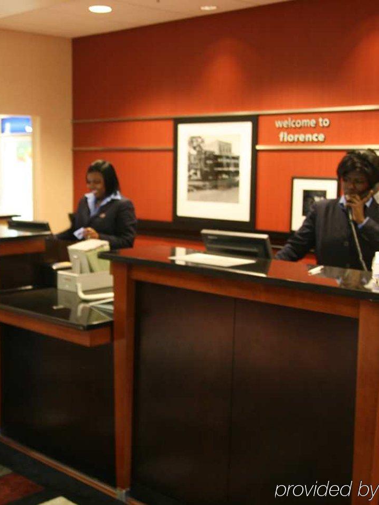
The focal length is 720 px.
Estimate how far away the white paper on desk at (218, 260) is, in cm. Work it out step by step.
Edges: (174, 256), (253, 263)
Physical size ≈ 33.3 cm
Size in the image = √((253 − 174)² + (263 − 256)²) = 79 px
Distance = focal length × physical size ÷ size in the image = 720 × 33.3 ÷ 79 = 303.5 cm
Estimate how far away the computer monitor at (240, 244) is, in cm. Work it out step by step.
Edges: (202, 241), (271, 247)
Physical size ≈ 31.3 cm
Size in the image = √((271 − 202)² + (247 − 241)²) = 69 px
Distance = focal length × physical size ÷ size in the image = 720 × 31.3 ÷ 69 = 326.6 cm
